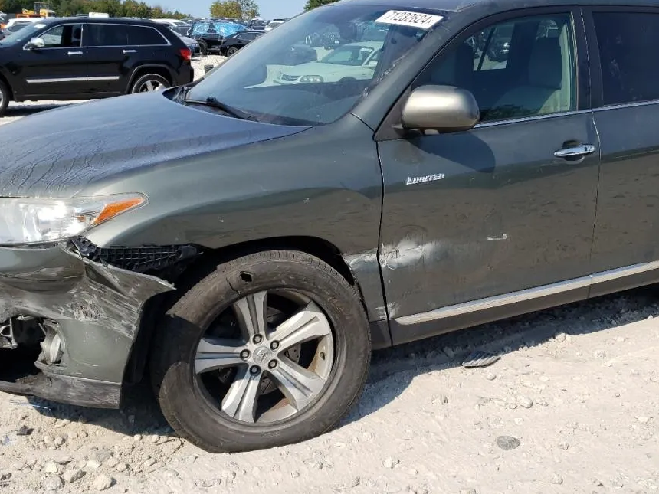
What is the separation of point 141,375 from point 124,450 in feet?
1.39

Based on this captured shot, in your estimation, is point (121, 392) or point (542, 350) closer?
point (121, 392)

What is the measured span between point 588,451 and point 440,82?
1684 mm

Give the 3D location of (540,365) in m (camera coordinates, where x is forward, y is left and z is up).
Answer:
(4.08, -1.07, -0.60)

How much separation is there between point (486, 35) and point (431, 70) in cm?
40

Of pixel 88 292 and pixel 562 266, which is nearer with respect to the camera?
pixel 88 292

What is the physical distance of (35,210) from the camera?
9.66ft

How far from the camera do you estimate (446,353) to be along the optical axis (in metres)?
4.22

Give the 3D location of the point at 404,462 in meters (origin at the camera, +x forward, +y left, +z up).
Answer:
(3.26, -0.30, -0.86)

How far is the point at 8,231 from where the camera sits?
2967 mm

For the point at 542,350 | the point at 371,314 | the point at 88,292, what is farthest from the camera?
the point at 542,350

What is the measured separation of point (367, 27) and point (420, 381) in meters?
1.74

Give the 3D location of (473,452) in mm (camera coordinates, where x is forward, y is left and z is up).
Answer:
(3324, -590, -839)

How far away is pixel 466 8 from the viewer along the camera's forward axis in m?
3.64

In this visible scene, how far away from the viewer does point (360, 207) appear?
327cm

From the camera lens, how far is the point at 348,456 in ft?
10.8

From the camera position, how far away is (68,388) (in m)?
3.02

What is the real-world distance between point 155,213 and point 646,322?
311cm

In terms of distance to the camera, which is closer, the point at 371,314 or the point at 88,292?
the point at 88,292

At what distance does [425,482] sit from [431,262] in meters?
0.91

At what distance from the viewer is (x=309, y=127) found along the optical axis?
3.34 metres

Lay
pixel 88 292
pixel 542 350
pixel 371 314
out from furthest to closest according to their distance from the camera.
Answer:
pixel 542 350
pixel 371 314
pixel 88 292

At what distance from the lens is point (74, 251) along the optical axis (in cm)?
286
